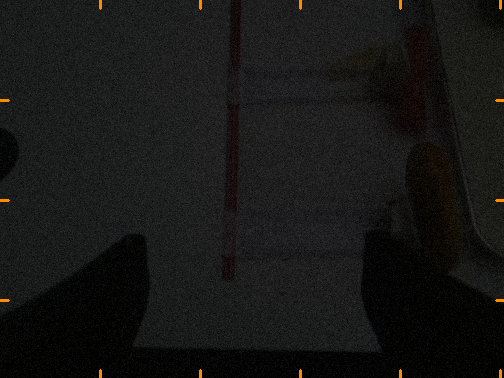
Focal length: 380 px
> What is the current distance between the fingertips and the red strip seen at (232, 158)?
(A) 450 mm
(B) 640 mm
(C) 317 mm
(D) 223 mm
(D)
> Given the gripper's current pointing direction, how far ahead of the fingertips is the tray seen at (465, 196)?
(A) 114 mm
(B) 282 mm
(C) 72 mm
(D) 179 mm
(D)
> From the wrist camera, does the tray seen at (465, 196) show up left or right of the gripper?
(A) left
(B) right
(B)
